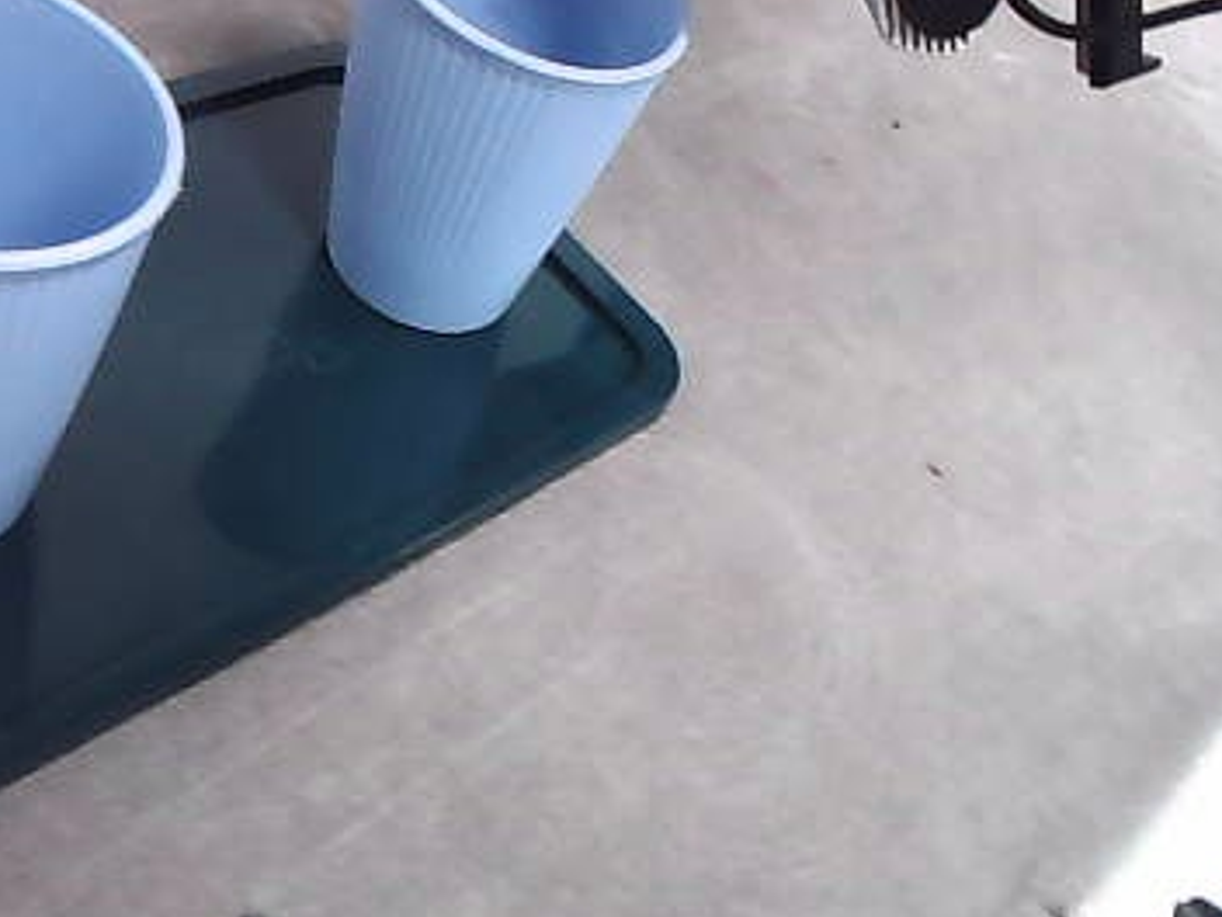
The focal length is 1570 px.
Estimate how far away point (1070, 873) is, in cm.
45.6
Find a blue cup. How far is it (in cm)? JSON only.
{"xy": [501, 102], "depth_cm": 38.3}
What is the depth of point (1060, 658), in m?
0.51
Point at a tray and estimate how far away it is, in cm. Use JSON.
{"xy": [275, 442], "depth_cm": 41.2}
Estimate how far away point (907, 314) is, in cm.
57.8
